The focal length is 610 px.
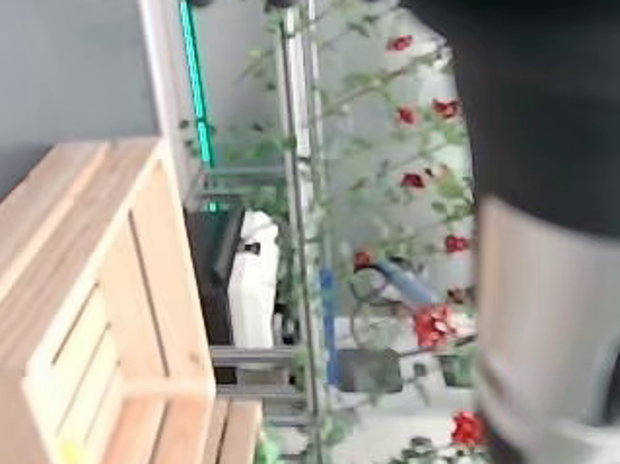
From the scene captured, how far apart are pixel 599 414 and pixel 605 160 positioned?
43 millimetres

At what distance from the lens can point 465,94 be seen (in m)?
0.079

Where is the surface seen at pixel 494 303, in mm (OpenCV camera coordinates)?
(27, 11, 94)

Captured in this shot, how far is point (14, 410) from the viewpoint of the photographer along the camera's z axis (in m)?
0.400

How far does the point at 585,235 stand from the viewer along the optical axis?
0.076 meters

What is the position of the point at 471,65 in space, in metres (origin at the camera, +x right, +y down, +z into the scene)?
(0.019, -0.020, 0.072)

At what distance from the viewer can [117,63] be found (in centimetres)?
85.8

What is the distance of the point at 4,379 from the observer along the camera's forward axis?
39.1 centimetres

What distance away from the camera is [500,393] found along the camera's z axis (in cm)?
10.2

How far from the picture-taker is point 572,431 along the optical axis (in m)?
0.097

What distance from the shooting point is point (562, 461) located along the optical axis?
102 mm

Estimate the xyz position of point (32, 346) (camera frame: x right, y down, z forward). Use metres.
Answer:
(-0.189, 0.077, 0.408)

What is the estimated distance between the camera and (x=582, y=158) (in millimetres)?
71
